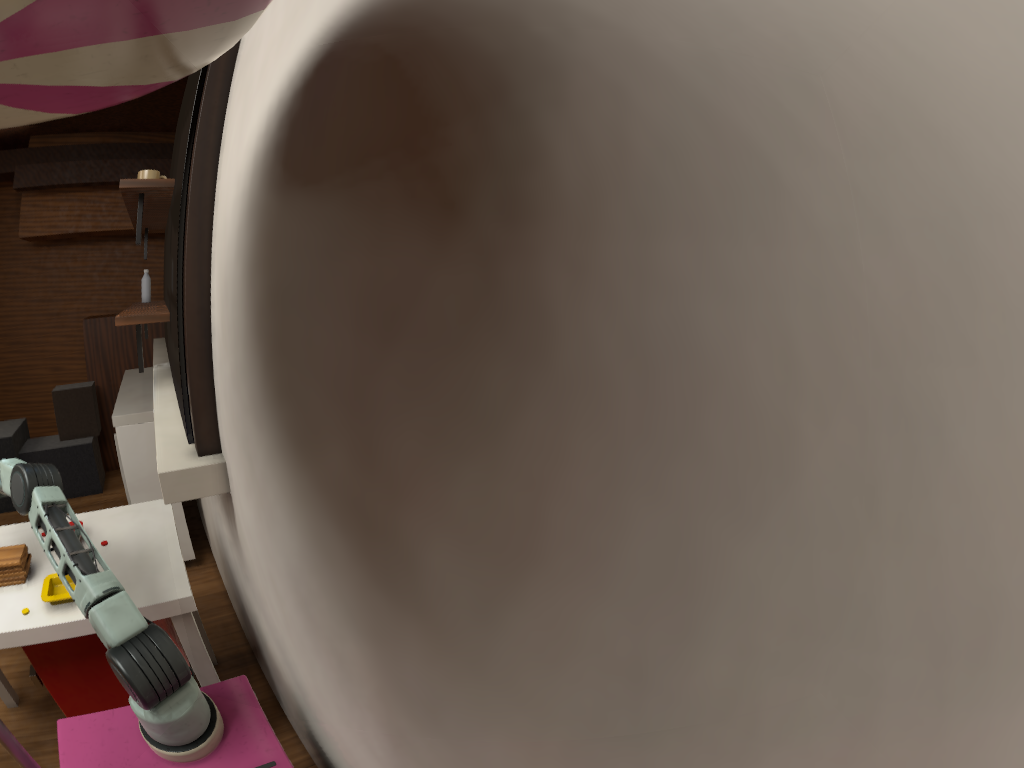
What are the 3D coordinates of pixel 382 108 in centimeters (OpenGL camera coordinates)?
(-7.2, 15.3, -21.5)

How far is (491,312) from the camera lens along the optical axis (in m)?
0.17

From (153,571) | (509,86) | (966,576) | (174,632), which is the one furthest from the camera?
(174,632)

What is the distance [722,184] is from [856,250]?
38 mm

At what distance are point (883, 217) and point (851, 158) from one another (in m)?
0.02

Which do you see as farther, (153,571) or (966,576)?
(153,571)

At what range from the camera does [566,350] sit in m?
0.14

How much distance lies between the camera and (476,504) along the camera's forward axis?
0.616 feet

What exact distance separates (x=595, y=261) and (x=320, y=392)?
0.24m

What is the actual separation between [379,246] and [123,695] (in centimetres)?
153.2

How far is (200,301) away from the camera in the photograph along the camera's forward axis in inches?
29.03

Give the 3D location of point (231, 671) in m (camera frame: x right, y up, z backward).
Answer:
(-1.124, -1.152, -1.326)

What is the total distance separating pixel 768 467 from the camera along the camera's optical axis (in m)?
0.10

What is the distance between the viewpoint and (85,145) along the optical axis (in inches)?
82.68

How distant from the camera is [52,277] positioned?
2.47m

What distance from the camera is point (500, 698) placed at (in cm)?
19.6

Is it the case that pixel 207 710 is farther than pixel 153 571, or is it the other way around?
pixel 153 571

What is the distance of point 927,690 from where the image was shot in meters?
0.06

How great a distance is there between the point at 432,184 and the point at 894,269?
17.6cm

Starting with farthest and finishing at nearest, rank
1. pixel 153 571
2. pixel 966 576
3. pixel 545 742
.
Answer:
pixel 153 571 → pixel 545 742 → pixel 966 576

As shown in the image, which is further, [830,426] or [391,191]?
[391,191]

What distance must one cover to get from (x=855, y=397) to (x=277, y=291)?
0.42 meters

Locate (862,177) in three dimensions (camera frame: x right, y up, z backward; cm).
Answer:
(8.0, 4.7, -7.4)
